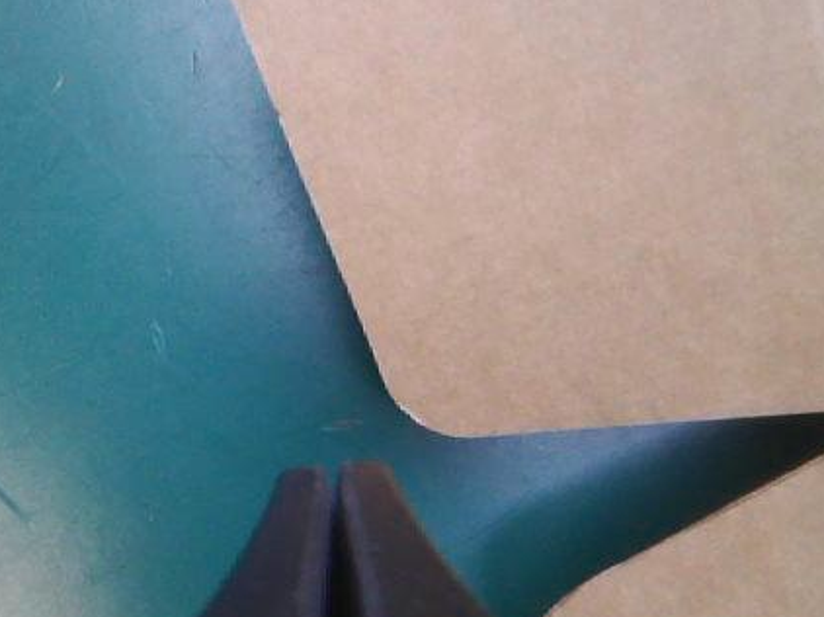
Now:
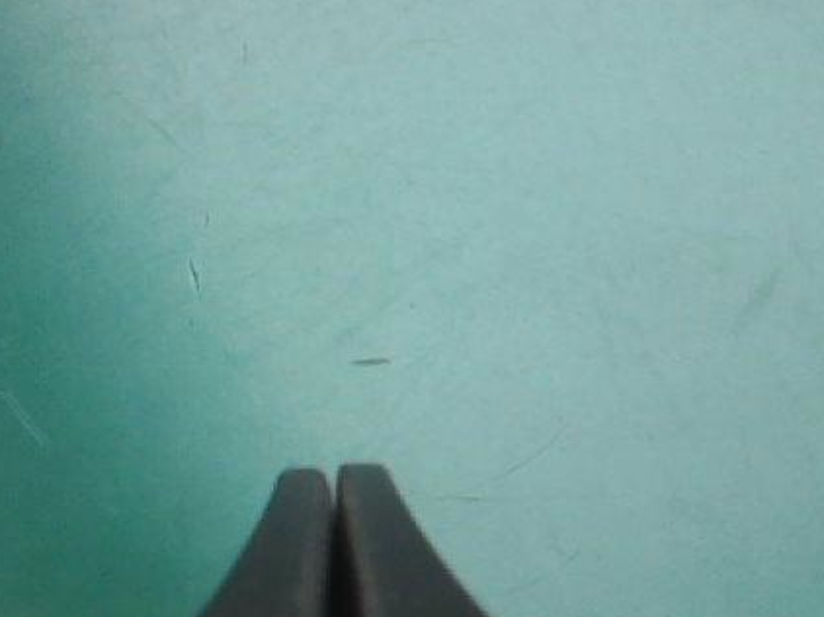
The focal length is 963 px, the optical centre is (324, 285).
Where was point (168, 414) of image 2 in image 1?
[138, 493]
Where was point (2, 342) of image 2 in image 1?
out of view
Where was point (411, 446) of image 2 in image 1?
hidden
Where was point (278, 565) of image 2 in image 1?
on the gripper
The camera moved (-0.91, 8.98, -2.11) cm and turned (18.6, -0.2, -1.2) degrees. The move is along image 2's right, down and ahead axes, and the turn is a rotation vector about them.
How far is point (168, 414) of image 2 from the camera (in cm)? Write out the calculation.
Same point in image 1: (138, 493)
Lens distortion: small
Corrected for the turn = (138, 493) rotated by (-18.6, 0.2, 1.2) degrees = (108, 854)
Parallax in y = 854 - 414 = 440 px
Pixels from centre = 854 - 285 = 569 px
Depth = (focal length * move down - pixels from centre * move ahead) / parallax = (963 * 8.98 - 569 * (-2.11)) / 440 = (8647.74 - (-1200.59)) / 440 = 9848.33 / 440 = 22.4 cm
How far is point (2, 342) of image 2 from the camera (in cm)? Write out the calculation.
Same point in image 1: out of view, so can't triangulate
Depth ~ 23.0 cm
